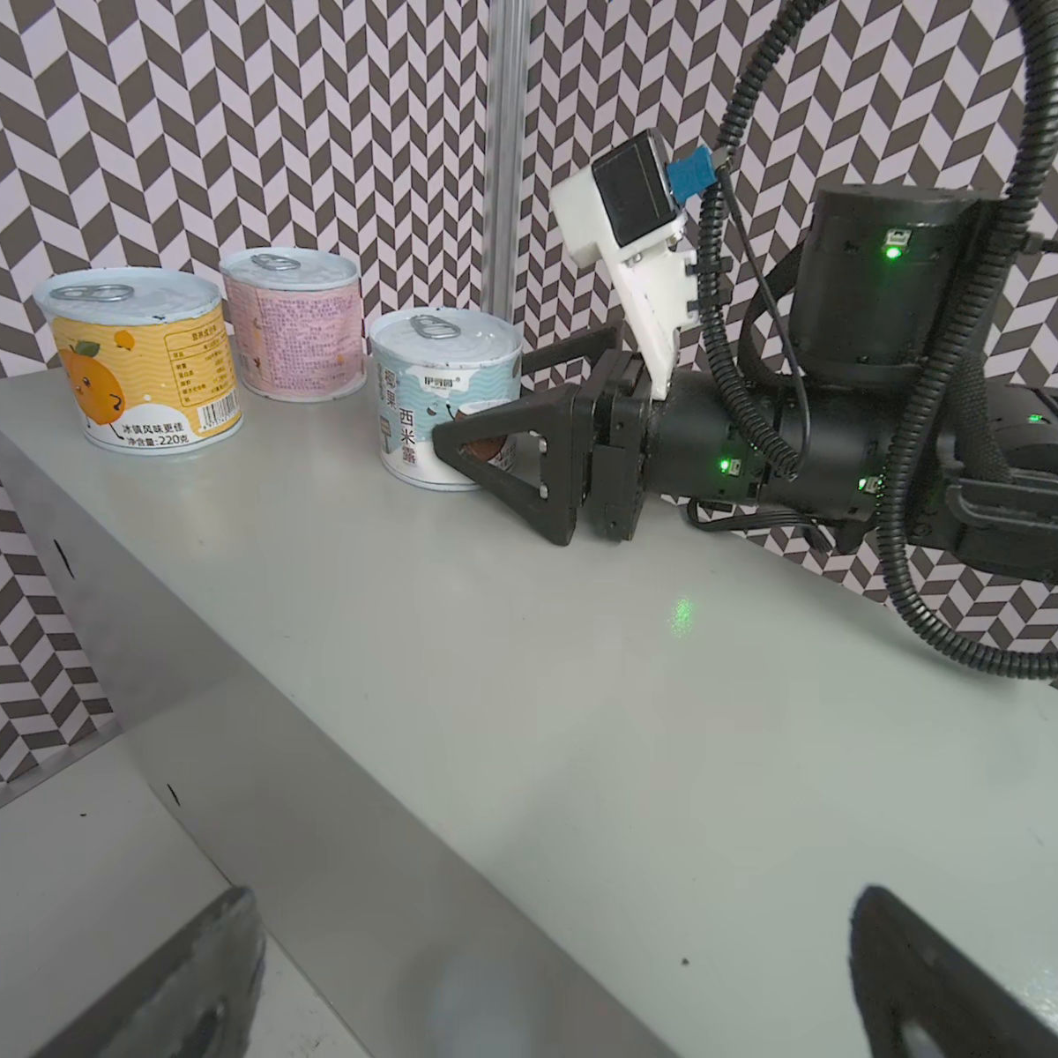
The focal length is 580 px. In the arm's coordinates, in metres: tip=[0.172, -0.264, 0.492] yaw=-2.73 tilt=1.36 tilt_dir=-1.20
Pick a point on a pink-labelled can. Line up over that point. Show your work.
Pink-labelled can: pixel (295, 292)
Going straight down, the gripper lands at: (481, 1056)
Offset right in the image ≈ -0.133 m
Offset up in the image ≈ 0.312 m
Image right, in the arm's axes = (cos(yaw), sin(yaw)) = (cos(-2.73), sin(-2.73)) = (-0.916, -0.400)
Image up, in the arm's axes = (-sin(yaw), cos(yaw)) = (0.400, -0.916)
Move = offset right · image right + offset up · image up = -0.133 · (-0.916, -0.400) + 0.312 · (0.400, -0.916) = (0.247, -0.233) m
Target = tip + move = (0.172, -0.264) + (0.247, -0.233) = (0.419, -0.497) m
Distance to move = √(0.247² + (-0.233)²) = 0.340 m
Already lined up (within 0.02 m)? 0.340 ≥ 0.02, so no
